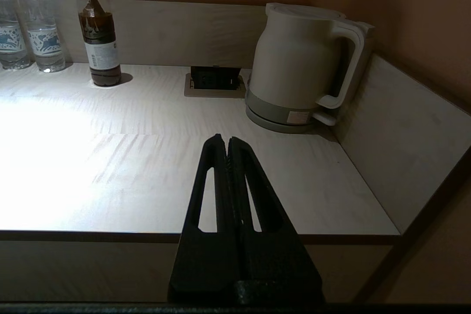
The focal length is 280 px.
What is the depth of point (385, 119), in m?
0.37
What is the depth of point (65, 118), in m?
0.51
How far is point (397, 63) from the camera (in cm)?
36.0
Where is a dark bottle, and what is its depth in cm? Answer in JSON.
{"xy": [95, 18], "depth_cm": 54.2}
